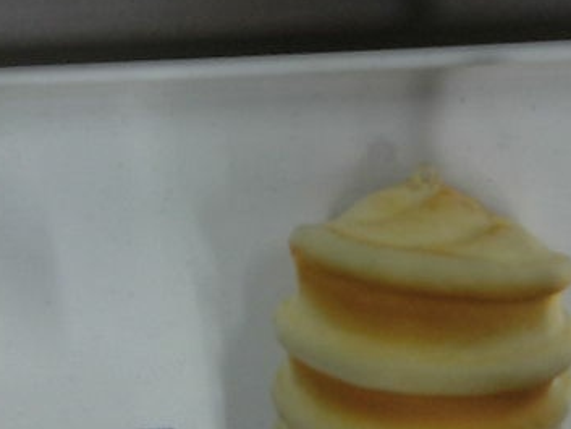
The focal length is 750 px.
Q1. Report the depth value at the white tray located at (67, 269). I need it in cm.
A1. It's 18.5 centimeters away.

